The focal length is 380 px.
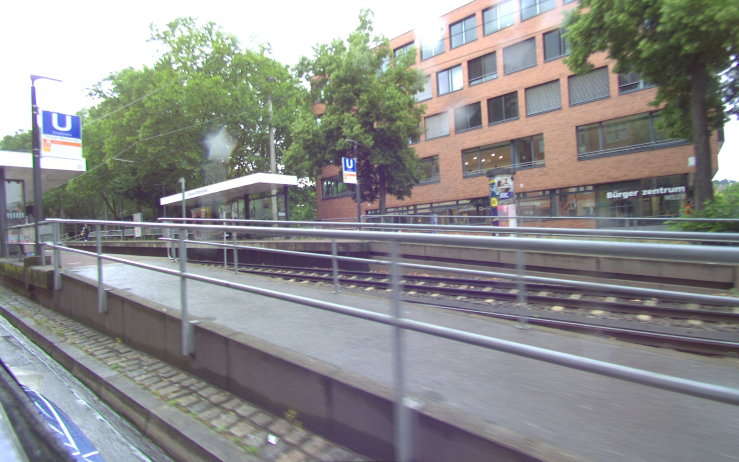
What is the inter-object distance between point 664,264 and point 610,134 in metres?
22.7

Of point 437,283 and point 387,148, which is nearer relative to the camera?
point 437,283

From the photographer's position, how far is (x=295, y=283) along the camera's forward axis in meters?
10.8

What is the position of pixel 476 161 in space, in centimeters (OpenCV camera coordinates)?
(1045, -610, 3554)

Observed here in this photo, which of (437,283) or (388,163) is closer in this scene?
(437,283)

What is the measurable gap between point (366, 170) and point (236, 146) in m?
11.3

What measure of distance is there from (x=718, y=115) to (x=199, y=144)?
2928 centimetres

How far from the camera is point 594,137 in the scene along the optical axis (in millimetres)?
28280

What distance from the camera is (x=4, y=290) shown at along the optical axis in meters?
9.16

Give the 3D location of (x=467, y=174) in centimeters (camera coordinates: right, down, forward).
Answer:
(801, -418, 2970)

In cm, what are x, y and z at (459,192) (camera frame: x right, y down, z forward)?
(746, -278, 2983)

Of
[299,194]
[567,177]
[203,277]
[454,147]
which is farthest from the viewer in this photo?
[299,194]

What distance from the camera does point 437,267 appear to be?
12.0 meters

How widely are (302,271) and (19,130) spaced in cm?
8869

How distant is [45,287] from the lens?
7.29 m

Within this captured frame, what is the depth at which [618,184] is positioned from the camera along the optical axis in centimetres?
2343

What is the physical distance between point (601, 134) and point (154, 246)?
3011cm

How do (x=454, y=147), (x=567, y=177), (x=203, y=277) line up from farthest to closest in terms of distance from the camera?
1. (x=454, y=147)
2. (x=567, y=177)
3. (x=203, y=277)

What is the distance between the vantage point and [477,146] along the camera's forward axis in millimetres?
29239

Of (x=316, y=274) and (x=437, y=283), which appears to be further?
(x=316, y=274)

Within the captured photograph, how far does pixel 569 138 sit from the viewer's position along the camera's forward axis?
81.4 feet

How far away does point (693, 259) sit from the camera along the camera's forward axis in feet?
26.3

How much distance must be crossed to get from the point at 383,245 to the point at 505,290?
581 cm
